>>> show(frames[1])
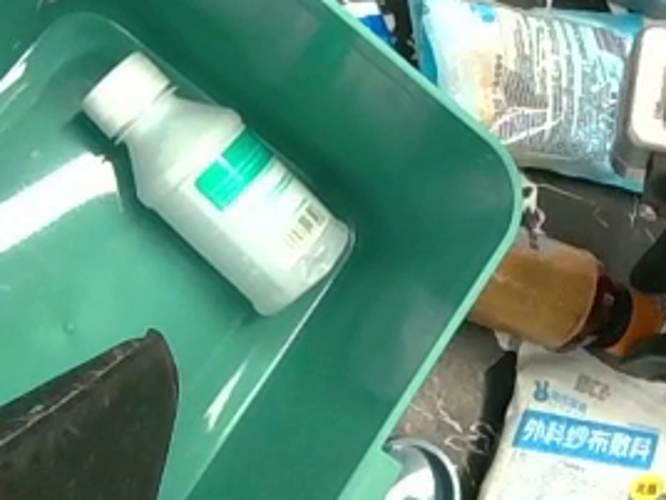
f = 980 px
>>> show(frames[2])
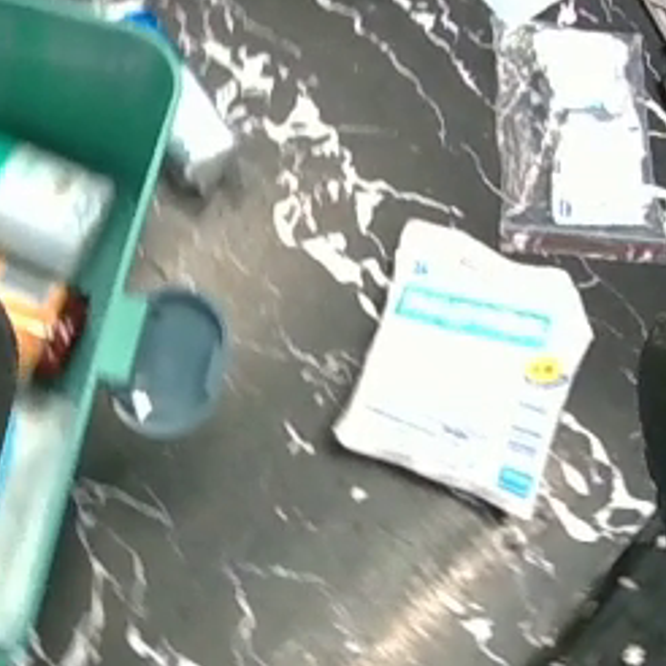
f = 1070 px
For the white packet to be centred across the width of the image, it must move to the left.
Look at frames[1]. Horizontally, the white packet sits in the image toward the right.
